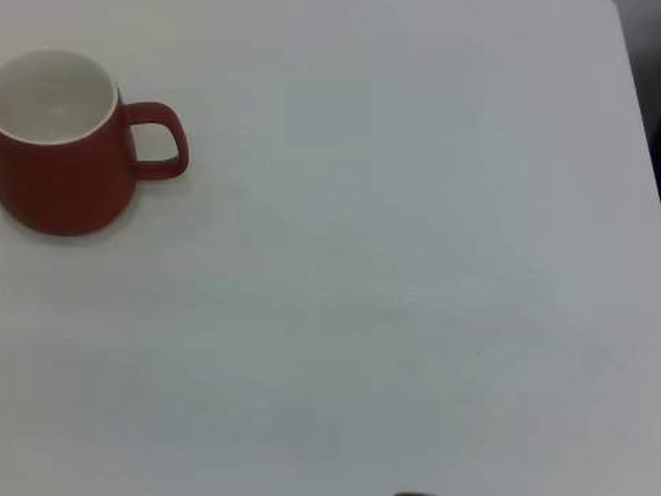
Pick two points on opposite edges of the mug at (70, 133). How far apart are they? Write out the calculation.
Real span ≈ 11.2 cm
Opposite edges: (18, 56), (123, 209)
Span in the image = √((123 - 18)² + (209 - 56)²) = 186 px
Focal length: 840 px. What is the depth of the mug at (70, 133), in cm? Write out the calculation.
Distance from the camera = focal length · real span / span in the image = 840 · 11.2 / 186 = 50.6 cm
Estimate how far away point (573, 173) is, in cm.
61.4
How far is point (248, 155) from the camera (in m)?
0.60
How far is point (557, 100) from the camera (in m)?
0.65
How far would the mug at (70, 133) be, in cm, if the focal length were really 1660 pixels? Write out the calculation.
Distance from the camera = focal length · real span / span in the image = 1660 · 11.2 / 186 = 100.0 cm
